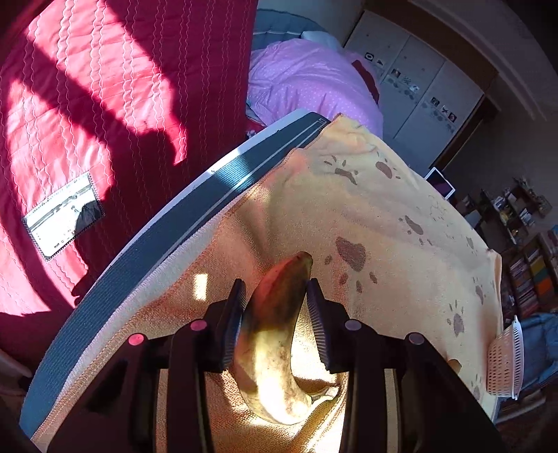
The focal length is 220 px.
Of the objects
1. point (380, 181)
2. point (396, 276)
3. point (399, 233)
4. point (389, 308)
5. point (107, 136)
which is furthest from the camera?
point (107, 136)

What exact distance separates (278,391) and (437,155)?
13.344 feet

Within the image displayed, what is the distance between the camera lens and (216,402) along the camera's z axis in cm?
10.1

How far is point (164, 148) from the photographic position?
2.044ft

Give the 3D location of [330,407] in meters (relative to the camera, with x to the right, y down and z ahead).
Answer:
(0.041, 0.138, 0.120)

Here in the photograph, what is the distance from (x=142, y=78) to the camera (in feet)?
1.352

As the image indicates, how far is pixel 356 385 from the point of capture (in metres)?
0.048

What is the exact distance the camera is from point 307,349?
14.7 centimetres

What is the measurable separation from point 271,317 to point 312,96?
97.8cm

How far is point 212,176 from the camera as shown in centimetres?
22.5

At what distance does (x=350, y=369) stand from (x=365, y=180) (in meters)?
0.314

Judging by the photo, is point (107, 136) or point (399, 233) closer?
point (399, 233)

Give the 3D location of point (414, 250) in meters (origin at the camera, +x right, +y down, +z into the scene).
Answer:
(0.192, 0.028, 0.255)

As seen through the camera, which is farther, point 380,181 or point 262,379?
point 380,181

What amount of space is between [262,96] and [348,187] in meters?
0.918

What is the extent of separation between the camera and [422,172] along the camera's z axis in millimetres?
3061

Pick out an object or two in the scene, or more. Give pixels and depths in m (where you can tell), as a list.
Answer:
- spotted yellow banana (272, 348): 0.093 m
- basket (505, 359)
- yellow paw-print towel (400, 208): 0.310 m

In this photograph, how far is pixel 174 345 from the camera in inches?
2.46
